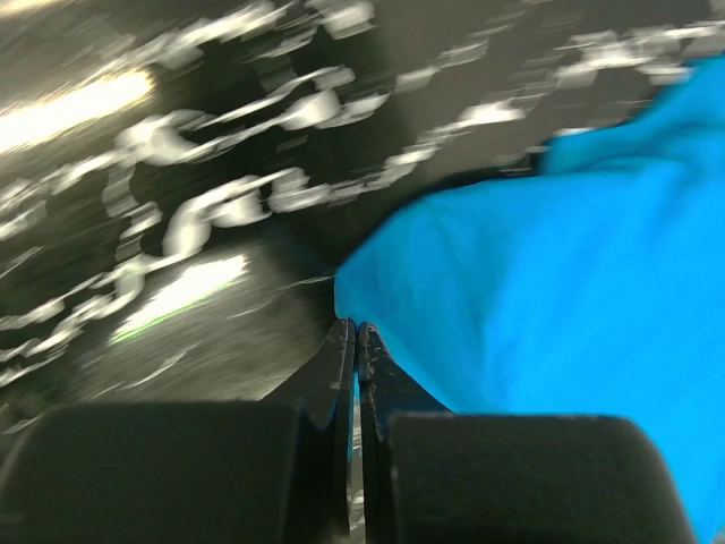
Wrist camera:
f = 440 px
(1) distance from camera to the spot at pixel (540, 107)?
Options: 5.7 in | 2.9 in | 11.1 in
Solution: 11.1 in
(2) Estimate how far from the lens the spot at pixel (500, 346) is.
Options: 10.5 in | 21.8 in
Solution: 10.5 in
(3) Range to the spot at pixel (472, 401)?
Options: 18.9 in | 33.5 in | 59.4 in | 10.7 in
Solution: 10.7 in
